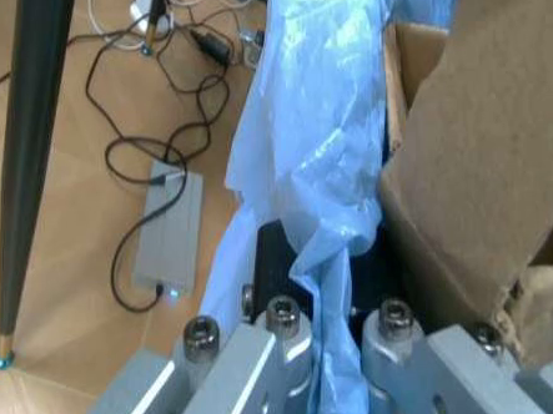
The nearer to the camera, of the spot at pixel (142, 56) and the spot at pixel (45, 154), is the spot at pixel (45, 154).
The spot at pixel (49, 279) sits 87.1 cm from the camera.
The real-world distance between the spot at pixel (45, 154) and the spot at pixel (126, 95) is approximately 72.8 cm.
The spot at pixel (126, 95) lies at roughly 118.1 cm from the camera.
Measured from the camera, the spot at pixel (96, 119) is 110.0 cm away.
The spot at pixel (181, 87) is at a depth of 128.2 cm.
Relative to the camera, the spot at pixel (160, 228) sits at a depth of 98.5 cm.
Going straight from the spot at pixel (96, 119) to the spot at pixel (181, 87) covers 28.1 cm.
